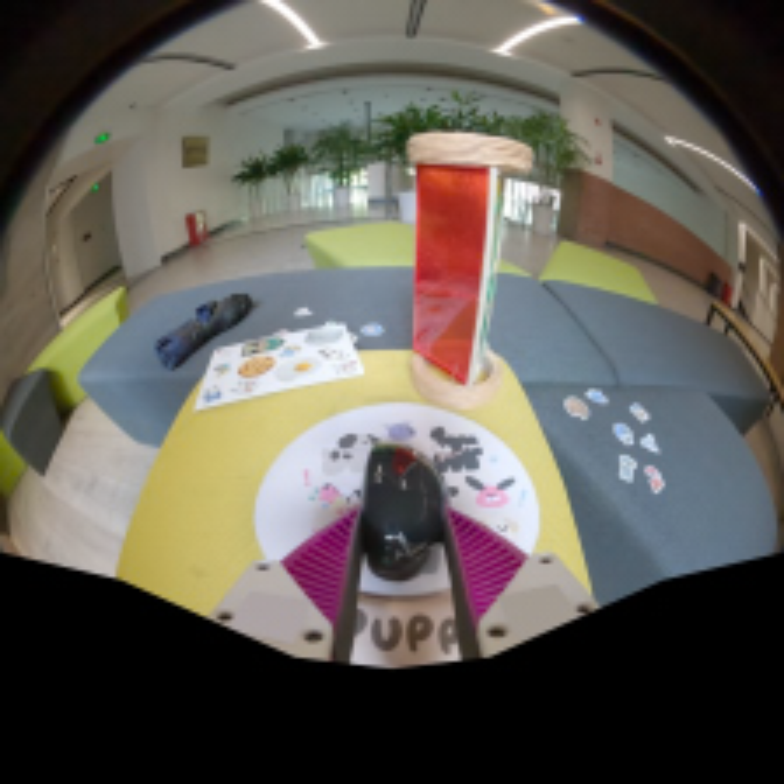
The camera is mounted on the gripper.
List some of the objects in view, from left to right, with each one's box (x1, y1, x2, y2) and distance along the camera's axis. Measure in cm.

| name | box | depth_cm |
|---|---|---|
| red fire extinguisher box | [186, 210, 206, 245] | 348.5 |
| white sticker sheet | [196, 322, 364, 410] | 37.3 |
| green potted plant | [231, 154, 270, 217] | 422.1 |
| green potted plant | [270, 144, 312, 210] | 419.5 |
| green potted plant | [312, 122, 368, 210] | 413.1 |
| small sticker | [564, 396, 592, 420] | 36.7 |
| small sticker | [612, 424, 634, 444] | 32.1 |
| small sticker | [620, 455, 637, 483] | 28.1 |

